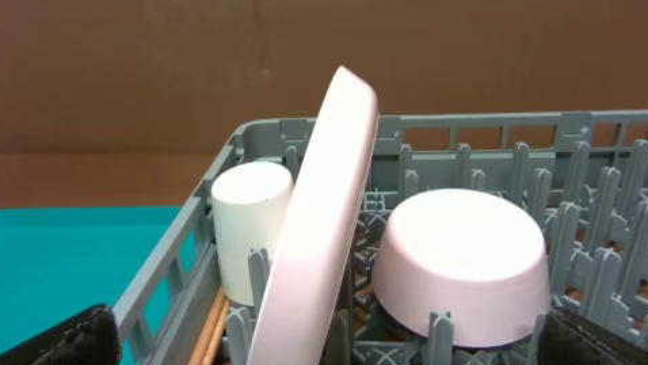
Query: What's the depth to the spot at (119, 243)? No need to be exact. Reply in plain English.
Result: From where the picture was taken, the spot at (119, 243) is about 449mm away.
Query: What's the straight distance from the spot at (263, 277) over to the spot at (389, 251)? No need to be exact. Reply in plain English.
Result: The spot at (389, 251) lies at a distance from the spot at (263, 277) of about 81mm.
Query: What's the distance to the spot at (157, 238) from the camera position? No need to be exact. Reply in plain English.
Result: Along the camera's viewing axis, the spot at (157, 238) is 454mm out.
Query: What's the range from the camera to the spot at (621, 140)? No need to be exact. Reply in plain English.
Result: The spot at (621, 140) is at a depth of 431mm.
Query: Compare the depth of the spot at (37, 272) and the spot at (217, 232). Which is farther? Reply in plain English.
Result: Given the spot at (37, 272) and the spot at (217, 232), the farther one from the lens is the spot at (37, 272).
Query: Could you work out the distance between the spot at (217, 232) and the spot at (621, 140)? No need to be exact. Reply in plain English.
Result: The vector from the spot at (217, 232) to the spot at (621, 140) has a length of 397mm.
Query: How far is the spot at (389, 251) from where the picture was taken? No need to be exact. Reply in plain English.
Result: The spot at (389, 251) lies at roughly 278mm from the camera.
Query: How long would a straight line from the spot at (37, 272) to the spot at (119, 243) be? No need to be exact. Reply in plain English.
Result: The spot at (119, 243) lies at a distance from the spot at (37, 272) of about 74mm.
